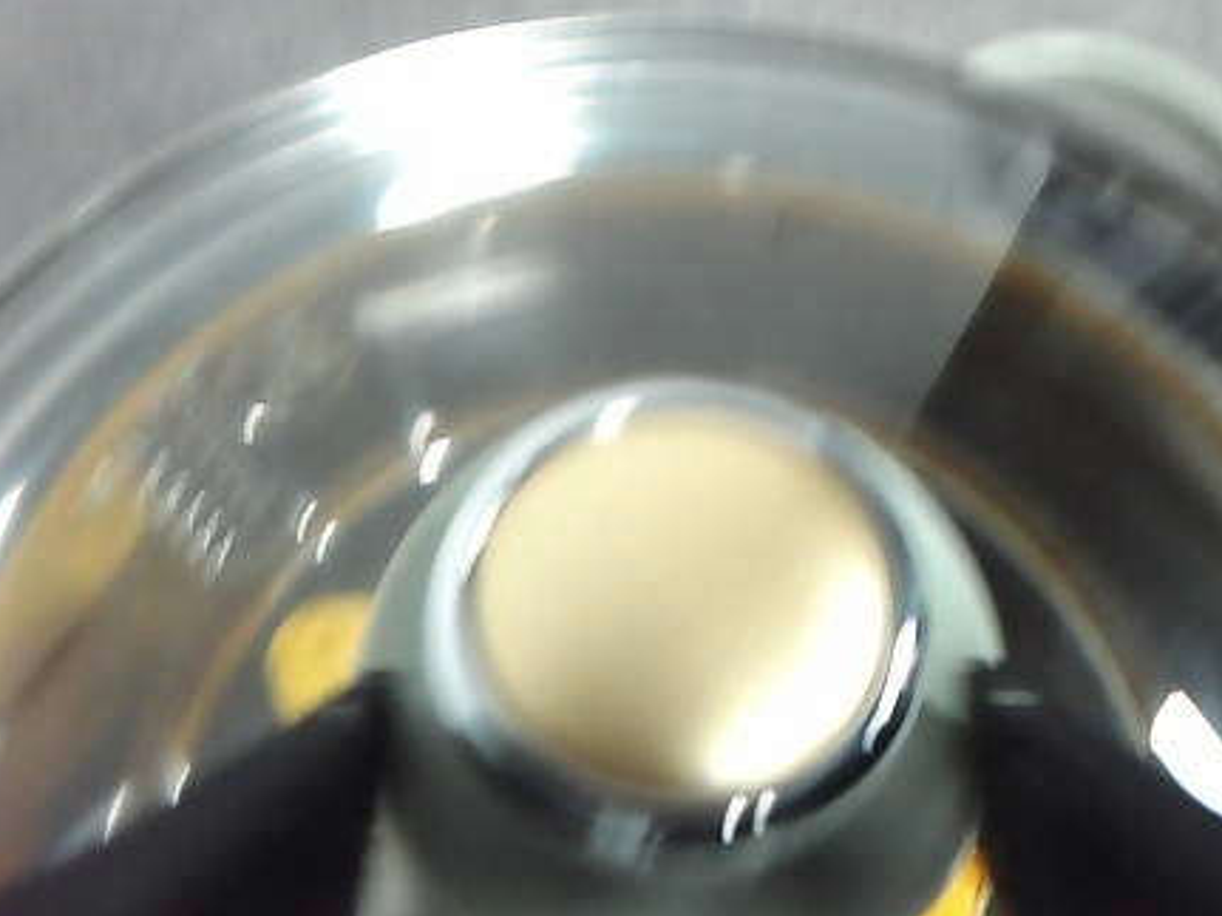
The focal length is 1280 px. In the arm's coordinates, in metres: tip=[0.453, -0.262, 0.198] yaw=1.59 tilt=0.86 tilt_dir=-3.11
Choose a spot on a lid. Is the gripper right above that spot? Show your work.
Lid: at (94, 557)
Where the gripper would land: (678, 706)
Offset right in the picture ≈ -0.088 m
Offset up in the picture ≈ 0.040 m
Picture right, in the arm's axes = (cos(yaw), sin(yaw)) = (cos(1.59), sin(1.59)) = (-0.019, 1.000)
Picture up, in the arm's axes = (-sin(yaw), cos(yaw)) = (-1.000, -0.019)
Move = offset right × picture right + offset up × picture up = -0.088 × (-0.019, 1.000) + 0.040 × (-1.000, -0.019) = (-0.038, -0.089) m
Target = tip + move = (0.453, -0.262) + (-0.038, -0.089) = (0.415, -0.351) m
Length of the move = √((-0.038)² + (-0.089)²) = 0.097 m
Lined up (within 0.02 m)? 0.097 ≥ 0.02, so no
